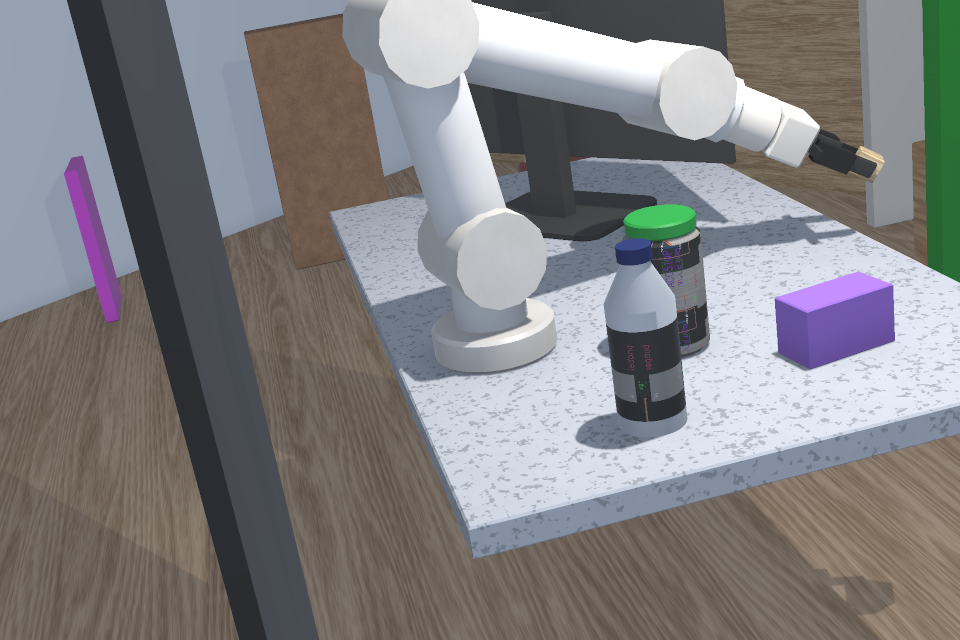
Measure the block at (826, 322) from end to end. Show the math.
Physical span ≈ 11.0 cm
Edges: (777, 338), (893, 301)
Span in the image = sqrt((893 - 777)^2 + (338 - 301)^2) = 122 px
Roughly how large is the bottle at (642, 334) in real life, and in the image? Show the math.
Physical span ≈ 17.0 cm
Edges: (632, 239), (653, 436)
Span in the image = sqrt((653 - 632)^2 + (436 - 239)^2) = 198 px
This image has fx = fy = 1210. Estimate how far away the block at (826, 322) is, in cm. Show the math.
Distance = focal length * physical span / span in the image = 1210 * 11.0 / 122 = 109.1 cm
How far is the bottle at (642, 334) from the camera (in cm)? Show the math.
Distance = focal length * physical span / span in the image = 1210 * 17.0 / 198 = 103.9 cm
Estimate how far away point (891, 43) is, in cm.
353.3
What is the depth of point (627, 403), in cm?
103.2
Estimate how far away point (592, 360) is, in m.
1.203
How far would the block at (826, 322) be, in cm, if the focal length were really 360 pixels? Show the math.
Distance = focal length * physical span / span in the image = 360 * 11.0 / 122 = 32.5 cm
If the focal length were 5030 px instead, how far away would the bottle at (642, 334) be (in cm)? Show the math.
Distance = focal length * physical span / span in the image = 5030 * 17.0 / 198 = 431.9 cm
